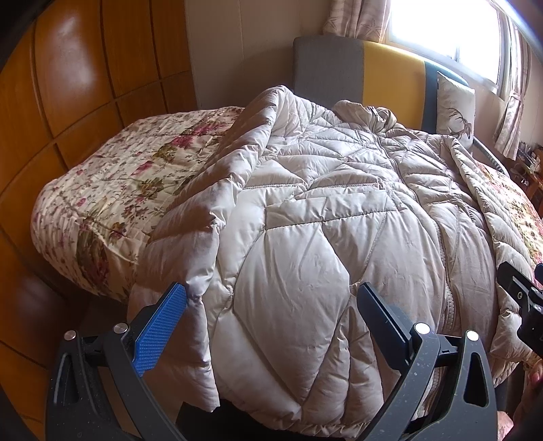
Question: Please tell me the depth of the point at x=284, y=140 as seen from the camera.
1) 8.8 inches 2) 12.5 inches
Answer: 2) 12.5 inches

Question: Given the point at x=96, y=260 and the point at x=120, y=121, return the one closer to the camera.
1) the point at x=120, y=121 2) the point at x=96, y=260
Answer: 2) the point at x=96, y=260

Question: Give the depth of the point at x=229, y=122 relative to the camera.
1) 19.0 inches 2) 11.1 inches
Answer: 1) 19.0 inches

Question: Estimate how far from the lens the point at x=347, y=102 is.
1) 33.7 inches 2) 16.3 inches
Answer: 2) 16.3 inches

Question: The point at x=251, y=193 — depth?
1) 7.7 inches 2) 5.2 inches 3) 11.4 inches
Answer: 1) 7.7 inches

Question: Depth of the point at x=320, y=223 from the viewer?
1) 1.5 inches 2) 2.4 inches 3) 6.5 inches 4) 4.0 inches
Answer: 3) 6.5 inches

Question: how far the point at x=284, y=140 from the point at x=251, y=193
1) 4.6 inches 2) 9.1 inches 3) 6.5 inches
Answer: 3) 6.5 inches

